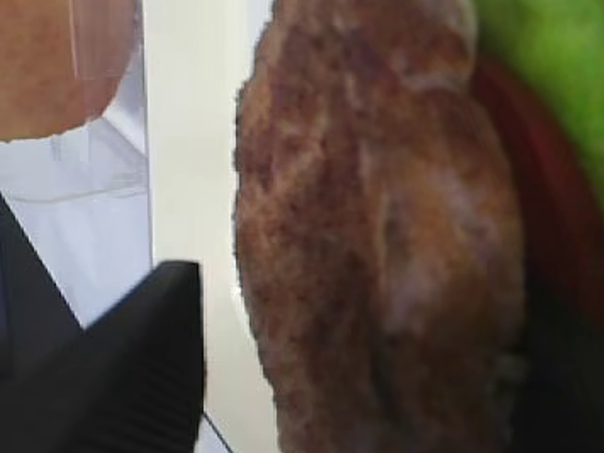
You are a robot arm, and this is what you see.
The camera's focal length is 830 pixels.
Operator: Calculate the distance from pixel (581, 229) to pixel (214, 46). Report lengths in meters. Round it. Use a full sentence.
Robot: Between pixel (581, 229) and pixel (214, 46), the distance is 0.17 meters.
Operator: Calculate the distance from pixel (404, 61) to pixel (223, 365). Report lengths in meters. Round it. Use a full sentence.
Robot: Between pixel (404, 61) and pixel (223, 365), the distance is 0.20 meters.
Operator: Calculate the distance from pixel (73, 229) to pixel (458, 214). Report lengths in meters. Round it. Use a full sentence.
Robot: Between pixel (73, 229) and pixel (458, 214), the distance is 0.43 meters.
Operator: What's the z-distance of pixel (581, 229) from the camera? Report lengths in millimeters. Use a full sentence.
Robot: The estimated depth of pixel (581, 229) from the camera is 112 millimeters.
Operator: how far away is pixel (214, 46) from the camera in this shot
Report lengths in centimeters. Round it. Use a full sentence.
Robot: From the lens, pixel (214, 46) is about 26 centimeters away.
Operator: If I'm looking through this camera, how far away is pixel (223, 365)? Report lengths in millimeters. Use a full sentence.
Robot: Relative to the camera, pixel (223, 365) sits at a depth of 286 millimeters.
